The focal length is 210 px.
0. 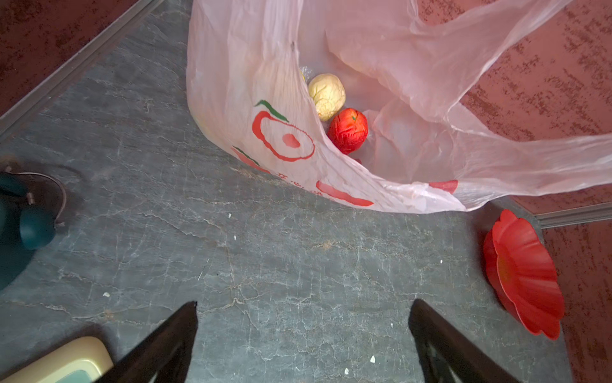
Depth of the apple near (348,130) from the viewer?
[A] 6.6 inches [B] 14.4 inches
B
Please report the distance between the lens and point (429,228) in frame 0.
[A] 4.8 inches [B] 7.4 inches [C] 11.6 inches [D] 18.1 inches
D
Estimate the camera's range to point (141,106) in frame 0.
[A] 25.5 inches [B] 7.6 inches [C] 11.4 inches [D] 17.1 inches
C
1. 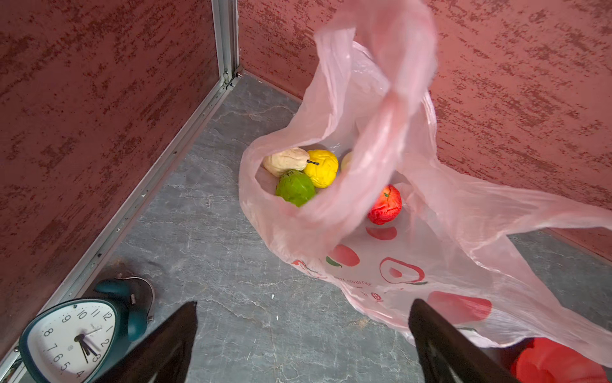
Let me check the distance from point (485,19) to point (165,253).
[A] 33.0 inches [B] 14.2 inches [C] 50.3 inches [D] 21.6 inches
D
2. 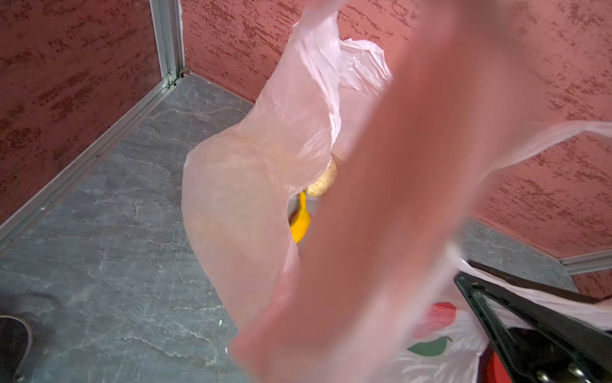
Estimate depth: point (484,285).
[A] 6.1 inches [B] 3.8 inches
A
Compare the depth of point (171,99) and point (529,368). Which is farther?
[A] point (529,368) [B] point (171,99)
B
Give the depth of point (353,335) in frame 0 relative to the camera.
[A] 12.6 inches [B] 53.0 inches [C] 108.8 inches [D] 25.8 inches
A
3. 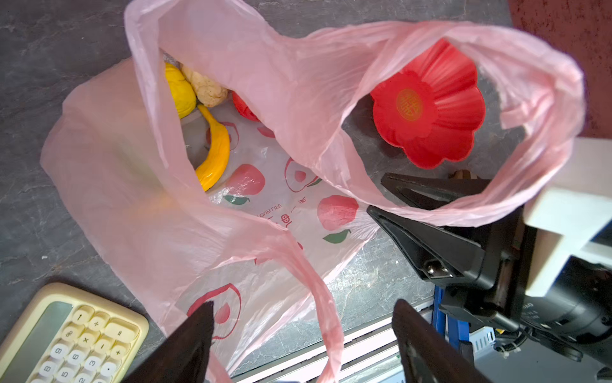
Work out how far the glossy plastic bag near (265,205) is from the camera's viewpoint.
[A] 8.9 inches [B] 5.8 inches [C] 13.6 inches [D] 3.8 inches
C
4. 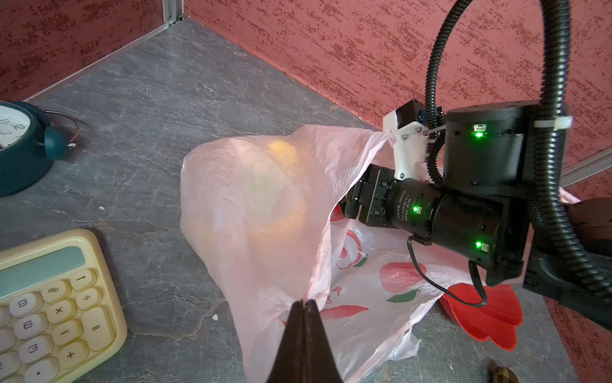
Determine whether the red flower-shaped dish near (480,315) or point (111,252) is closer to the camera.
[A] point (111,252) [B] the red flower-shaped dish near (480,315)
A
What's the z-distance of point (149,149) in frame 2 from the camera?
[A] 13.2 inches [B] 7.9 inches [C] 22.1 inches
A
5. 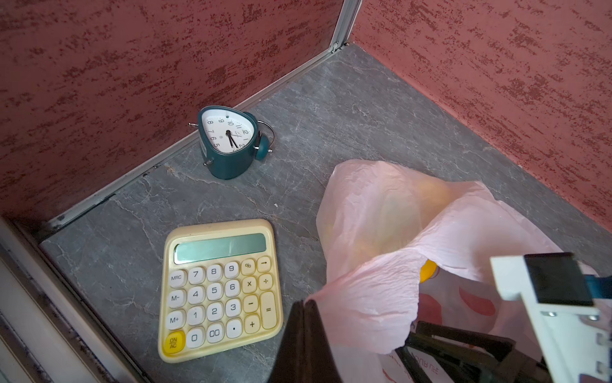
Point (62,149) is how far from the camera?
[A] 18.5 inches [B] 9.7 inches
B
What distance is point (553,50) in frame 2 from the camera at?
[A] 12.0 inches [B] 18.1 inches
A
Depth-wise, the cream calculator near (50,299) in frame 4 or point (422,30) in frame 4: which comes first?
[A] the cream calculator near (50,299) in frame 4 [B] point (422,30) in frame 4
A
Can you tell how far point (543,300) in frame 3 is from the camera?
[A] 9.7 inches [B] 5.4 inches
B
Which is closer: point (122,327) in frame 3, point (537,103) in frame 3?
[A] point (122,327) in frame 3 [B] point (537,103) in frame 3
B
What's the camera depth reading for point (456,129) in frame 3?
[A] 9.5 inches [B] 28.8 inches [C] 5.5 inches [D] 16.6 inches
D
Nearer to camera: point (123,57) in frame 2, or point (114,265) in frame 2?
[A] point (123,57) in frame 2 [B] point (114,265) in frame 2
B
